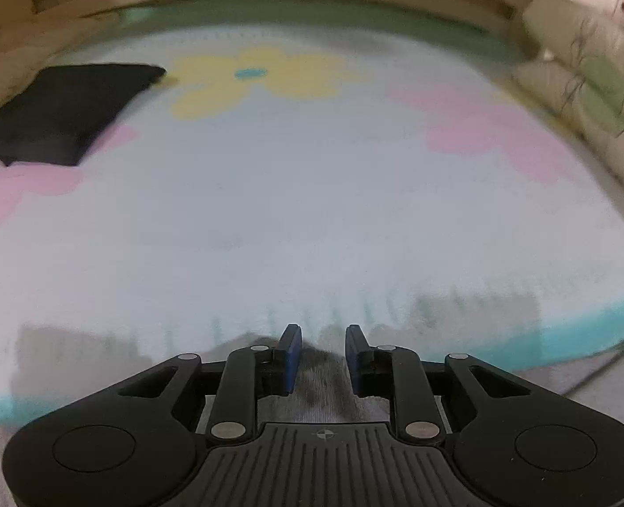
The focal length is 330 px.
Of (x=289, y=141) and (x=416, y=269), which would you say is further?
(x=289, y=141)

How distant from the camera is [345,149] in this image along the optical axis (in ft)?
1.034

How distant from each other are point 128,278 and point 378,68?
501 millimetres

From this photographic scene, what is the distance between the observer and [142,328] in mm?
180

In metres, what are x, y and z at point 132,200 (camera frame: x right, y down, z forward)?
(-0.152, -0.045, 0.247)

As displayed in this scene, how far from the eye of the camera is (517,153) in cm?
36.8

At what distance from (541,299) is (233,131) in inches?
12.91

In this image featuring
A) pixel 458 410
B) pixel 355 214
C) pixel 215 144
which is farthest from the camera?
pixel 215 144

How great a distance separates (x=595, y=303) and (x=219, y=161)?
377mm

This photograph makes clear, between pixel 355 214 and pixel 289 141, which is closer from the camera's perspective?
pixel 355 214

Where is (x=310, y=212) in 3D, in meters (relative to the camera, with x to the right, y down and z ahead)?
(-0.001, -0.031, 0.254)

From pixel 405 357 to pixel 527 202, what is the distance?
30.3cm

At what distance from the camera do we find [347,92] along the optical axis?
16.10 inches

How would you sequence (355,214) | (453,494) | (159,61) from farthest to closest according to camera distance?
(159,61), (355,214), (453,494)

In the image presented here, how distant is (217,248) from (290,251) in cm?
5.1

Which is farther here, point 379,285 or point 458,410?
point 379,285

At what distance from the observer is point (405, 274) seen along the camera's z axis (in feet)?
0.735

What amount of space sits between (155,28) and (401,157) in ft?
2.419

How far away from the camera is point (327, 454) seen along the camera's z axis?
0.180ft

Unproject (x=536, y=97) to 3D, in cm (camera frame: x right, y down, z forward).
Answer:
(50.8, -36.7, 56.8)

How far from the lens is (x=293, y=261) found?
0.223m

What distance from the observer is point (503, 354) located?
186 mm

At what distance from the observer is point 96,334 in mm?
172
